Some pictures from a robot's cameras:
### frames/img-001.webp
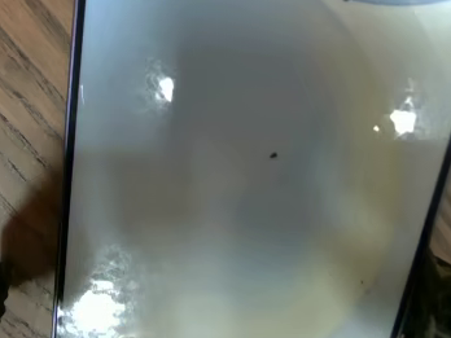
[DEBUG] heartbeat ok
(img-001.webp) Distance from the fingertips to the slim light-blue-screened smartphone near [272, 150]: 3.3 centimetres.
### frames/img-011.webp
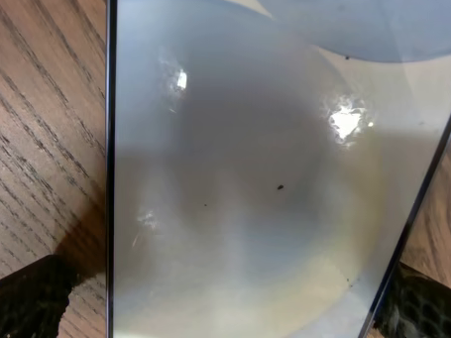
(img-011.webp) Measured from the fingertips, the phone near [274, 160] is 3.8 centimetres away.
